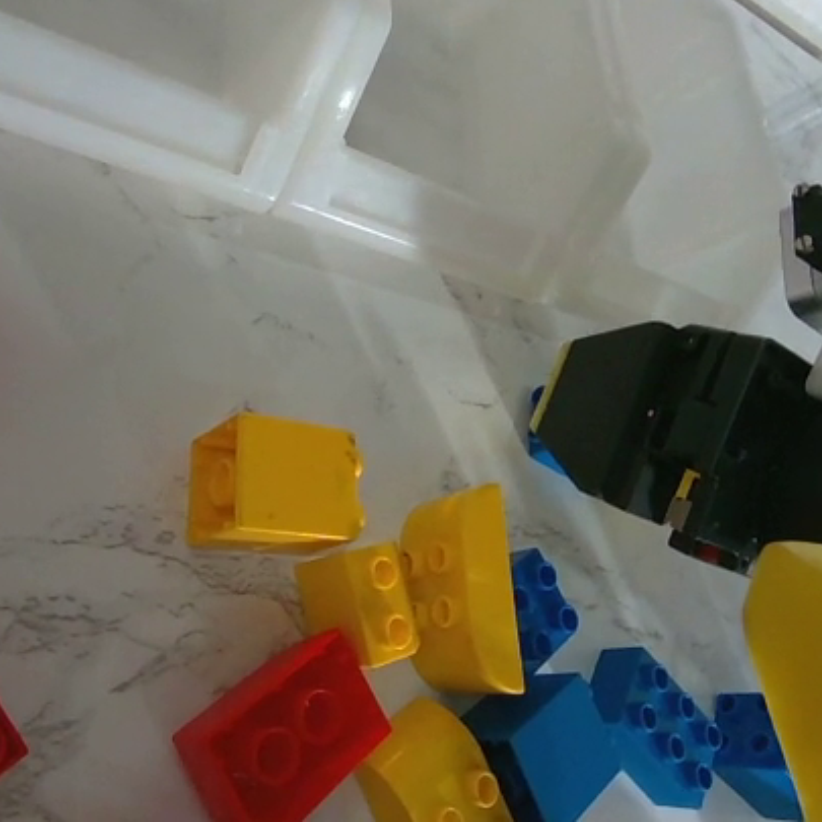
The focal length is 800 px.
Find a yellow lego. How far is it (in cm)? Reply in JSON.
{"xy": [272, 482], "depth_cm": 21.4}
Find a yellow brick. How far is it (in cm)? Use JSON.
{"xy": [453, 536], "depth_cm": 24.5}
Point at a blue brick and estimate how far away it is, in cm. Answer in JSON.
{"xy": [542, 739], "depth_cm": 23.3}
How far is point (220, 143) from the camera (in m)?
0.235
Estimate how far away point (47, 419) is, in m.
0.218
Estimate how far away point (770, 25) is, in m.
0.725
